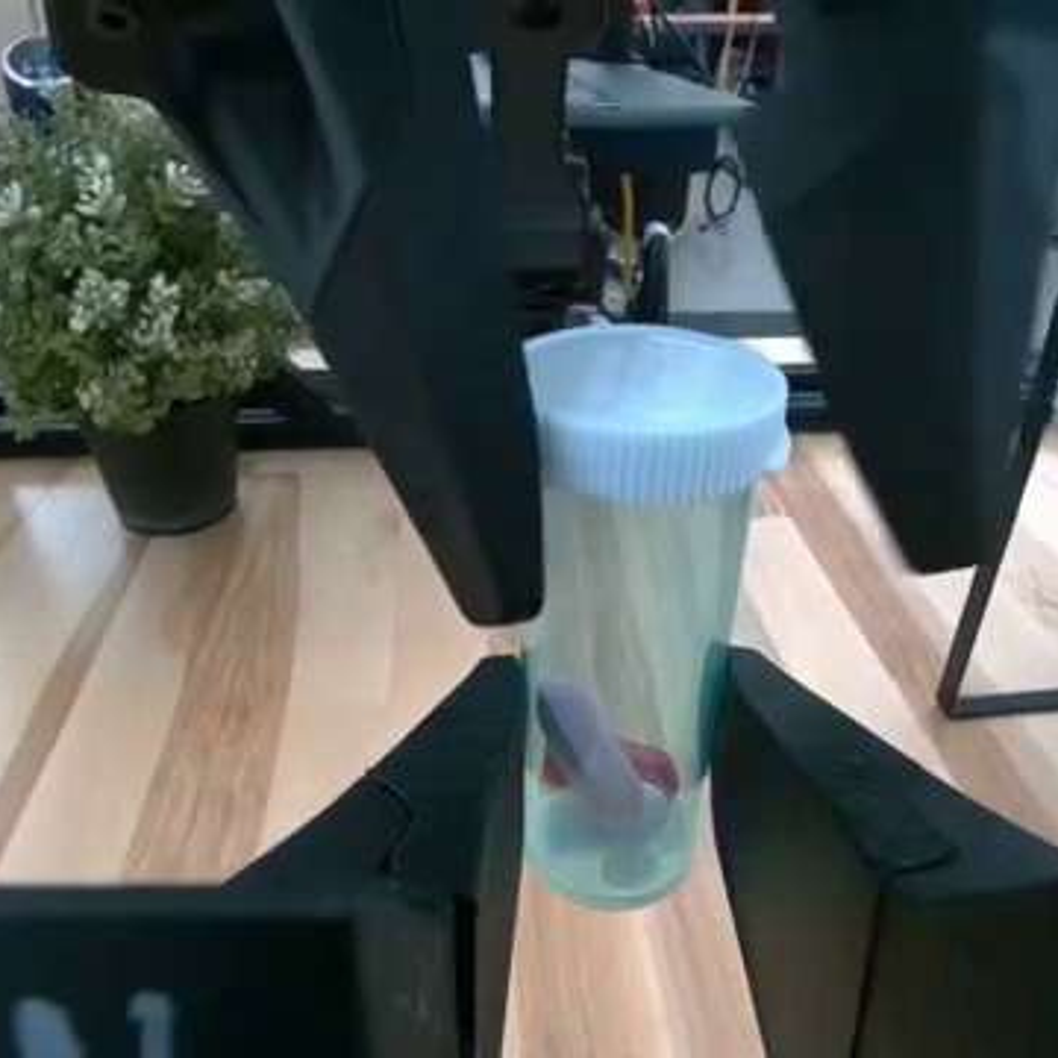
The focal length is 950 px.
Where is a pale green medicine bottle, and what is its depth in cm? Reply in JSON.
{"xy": [636, 601], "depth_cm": 8.7}
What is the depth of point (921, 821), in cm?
6.7
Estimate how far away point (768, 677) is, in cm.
9.9
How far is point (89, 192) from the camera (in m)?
0.402
